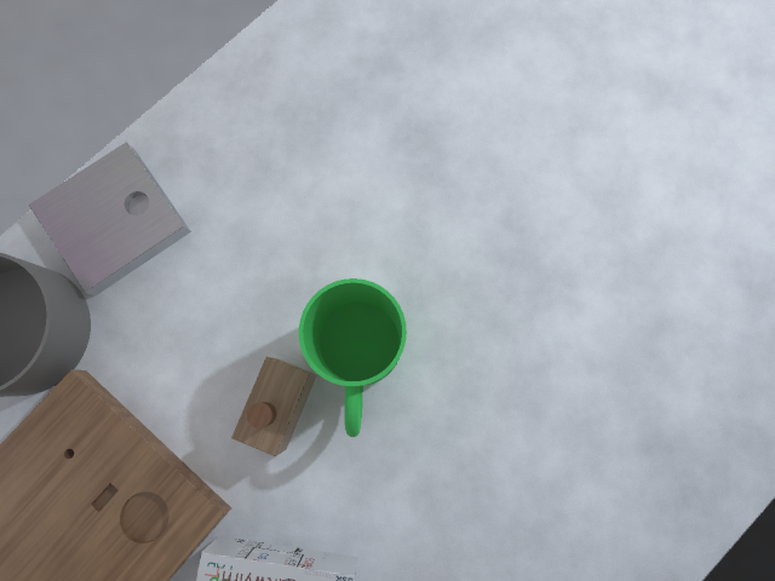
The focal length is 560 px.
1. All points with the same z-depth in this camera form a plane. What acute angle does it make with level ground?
10°
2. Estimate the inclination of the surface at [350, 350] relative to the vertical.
90°
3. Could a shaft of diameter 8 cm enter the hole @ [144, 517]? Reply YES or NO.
NO
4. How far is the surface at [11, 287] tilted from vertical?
90°
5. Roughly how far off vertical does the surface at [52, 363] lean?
0°
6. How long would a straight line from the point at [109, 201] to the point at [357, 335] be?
24 cm
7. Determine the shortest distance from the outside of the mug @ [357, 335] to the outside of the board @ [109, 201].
14 cm
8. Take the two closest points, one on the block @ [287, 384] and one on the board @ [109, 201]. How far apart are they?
14 cm
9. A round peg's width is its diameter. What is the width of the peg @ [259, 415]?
2 cm
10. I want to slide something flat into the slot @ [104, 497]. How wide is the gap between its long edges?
1 cm
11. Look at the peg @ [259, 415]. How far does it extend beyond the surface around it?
2 cm
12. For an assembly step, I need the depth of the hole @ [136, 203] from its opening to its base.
1 cm
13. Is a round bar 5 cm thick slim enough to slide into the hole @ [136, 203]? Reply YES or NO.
NO
